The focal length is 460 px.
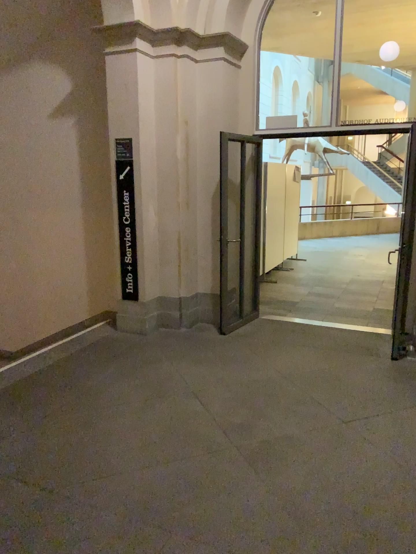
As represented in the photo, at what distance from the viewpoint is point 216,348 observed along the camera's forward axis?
461 cm

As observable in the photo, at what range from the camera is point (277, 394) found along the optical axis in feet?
12.0

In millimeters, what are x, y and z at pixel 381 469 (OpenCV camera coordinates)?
(1006, 1135, 2695)

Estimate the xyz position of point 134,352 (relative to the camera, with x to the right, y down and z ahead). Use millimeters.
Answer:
(-728, 757, 4512)

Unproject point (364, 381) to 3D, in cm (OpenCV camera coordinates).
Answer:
(129, 88, 385)

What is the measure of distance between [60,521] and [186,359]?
215cm

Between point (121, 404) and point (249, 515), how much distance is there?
1.45m

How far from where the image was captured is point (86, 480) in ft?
8.52

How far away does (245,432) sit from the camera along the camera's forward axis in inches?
122

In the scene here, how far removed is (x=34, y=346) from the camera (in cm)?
468

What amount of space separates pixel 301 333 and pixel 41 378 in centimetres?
265

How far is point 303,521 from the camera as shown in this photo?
2.29m

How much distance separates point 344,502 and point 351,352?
216cm

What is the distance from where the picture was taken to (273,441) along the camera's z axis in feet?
9.80

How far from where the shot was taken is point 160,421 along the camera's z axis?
323cm

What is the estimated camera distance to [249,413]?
11.0ft

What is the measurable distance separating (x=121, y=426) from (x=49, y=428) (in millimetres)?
481
